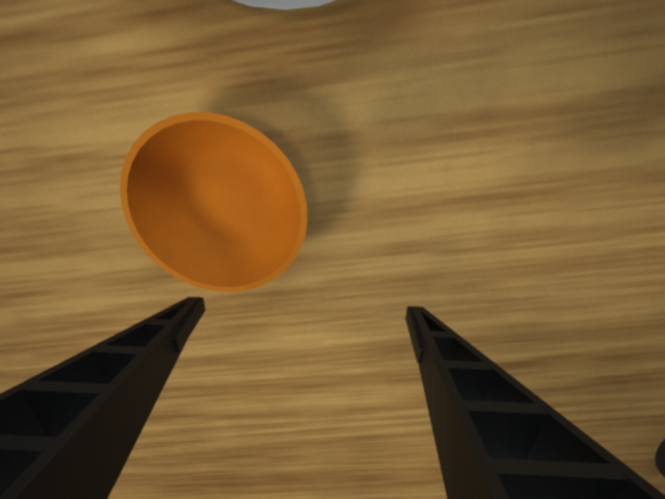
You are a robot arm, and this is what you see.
1. Which has the larger distance to the camera, point (x=99, y=279) or point (x=532, y=176)?
point (x=99, y=279)
2. Which is farther out, the bowl located at (x=213, y=202) or point (x=223, y=375)?
point (x=223, y=375)
3. Which is nearer to the camera, would you say: point (x=113, y=62) or point (x=541, y=236)?
point (x=113, y=62)
4. Calculate the distance from point (x=232, y=155) to the bowl located at (x=213, y=202). (Unit: centimetres) Leave out the unit.
2.7
5. Compare the depth of point (x=232, y=155) and point (x=514, y=303); which is closer to the camera?
point (x=232, y=155)
